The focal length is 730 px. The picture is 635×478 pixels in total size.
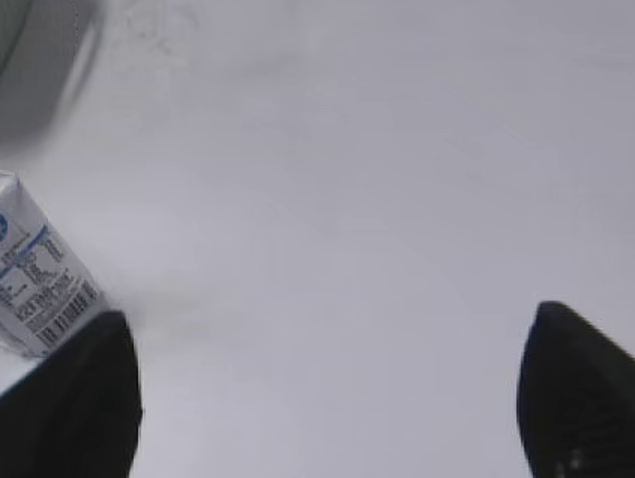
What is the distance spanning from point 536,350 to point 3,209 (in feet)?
0.67

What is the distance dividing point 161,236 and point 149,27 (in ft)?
0.45

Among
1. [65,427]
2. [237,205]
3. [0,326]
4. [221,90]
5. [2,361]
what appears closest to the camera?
[65,427]

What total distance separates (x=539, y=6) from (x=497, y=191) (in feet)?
0.44

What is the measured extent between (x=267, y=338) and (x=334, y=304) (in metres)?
0.03

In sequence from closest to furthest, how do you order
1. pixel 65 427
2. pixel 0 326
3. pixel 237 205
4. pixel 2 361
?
1. pixel 65 427
2. pixel 0 326
3. pixel 2 361
4. pixel 237 205

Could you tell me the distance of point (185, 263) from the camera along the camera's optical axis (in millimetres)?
355

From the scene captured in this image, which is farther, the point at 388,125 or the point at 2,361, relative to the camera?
the point at 388,125

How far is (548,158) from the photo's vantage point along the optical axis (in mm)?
380

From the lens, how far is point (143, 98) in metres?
0.40

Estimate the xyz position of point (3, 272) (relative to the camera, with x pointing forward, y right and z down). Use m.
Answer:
(0.271, -0.113, 0.012)

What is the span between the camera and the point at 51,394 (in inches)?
3.64

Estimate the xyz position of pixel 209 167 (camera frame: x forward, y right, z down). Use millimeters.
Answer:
(380, -56, -37)

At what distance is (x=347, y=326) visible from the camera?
1.110 ft

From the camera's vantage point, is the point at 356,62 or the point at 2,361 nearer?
the point at 2,361

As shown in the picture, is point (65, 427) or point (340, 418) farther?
point (340, 418)

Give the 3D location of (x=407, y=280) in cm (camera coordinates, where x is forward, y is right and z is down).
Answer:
(34.9, 4.3, 2.0)

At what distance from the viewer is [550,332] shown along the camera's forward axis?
0.11m

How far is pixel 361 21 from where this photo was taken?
0.43 metres

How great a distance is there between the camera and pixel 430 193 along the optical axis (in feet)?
1.22

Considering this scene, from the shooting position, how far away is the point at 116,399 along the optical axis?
11.0cm

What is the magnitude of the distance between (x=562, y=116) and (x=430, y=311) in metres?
0.14

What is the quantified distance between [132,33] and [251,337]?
19.8cm
